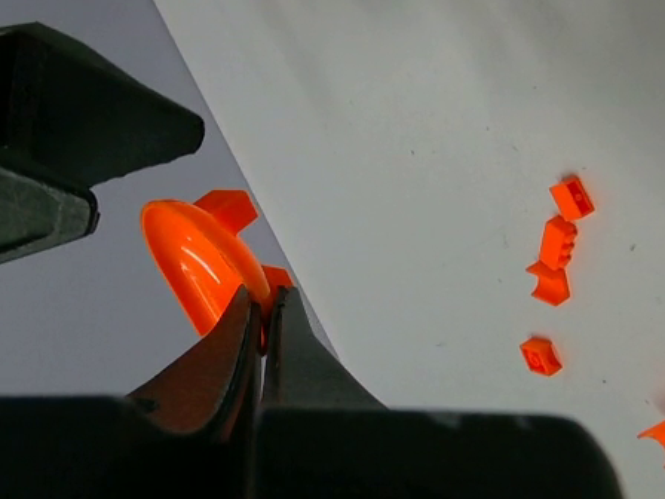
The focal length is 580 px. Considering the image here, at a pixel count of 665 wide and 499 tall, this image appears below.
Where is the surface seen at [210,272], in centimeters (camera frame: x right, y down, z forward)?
(-3.1, 0.6, 14.6)

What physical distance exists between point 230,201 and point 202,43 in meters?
0.527

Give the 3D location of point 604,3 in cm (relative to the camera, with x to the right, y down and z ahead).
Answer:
(8.8, -8.0, 19.0)

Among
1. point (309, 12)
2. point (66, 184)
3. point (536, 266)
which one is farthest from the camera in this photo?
point (309, 12)

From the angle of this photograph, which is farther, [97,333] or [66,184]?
[97,333]

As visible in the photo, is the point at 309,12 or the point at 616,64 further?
the point at 309,12

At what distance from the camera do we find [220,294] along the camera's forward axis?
0.148m

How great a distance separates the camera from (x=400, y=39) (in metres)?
0.297

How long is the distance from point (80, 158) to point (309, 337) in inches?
6.03

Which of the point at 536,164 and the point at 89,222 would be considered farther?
the point at 536,164

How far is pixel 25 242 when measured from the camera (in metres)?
0.142

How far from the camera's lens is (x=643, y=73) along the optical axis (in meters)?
0.190

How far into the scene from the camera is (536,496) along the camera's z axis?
32 millimetres

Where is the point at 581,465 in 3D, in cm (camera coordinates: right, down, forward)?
(1.4, 1.2, 3.3)

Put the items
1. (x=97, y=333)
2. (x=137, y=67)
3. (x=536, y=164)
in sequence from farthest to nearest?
1. (x=137, y=67)
2. (x=97, y=333)
3. (x=536, y=164)

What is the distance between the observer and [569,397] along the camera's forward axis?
32.1 cm

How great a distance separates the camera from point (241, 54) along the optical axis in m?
0.527

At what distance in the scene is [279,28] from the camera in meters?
0.422

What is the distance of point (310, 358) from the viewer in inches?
3.81

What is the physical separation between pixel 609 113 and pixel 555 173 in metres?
0.041

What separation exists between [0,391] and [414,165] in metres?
0.545

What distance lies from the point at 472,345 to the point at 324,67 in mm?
210

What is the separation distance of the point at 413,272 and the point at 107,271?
414 mm
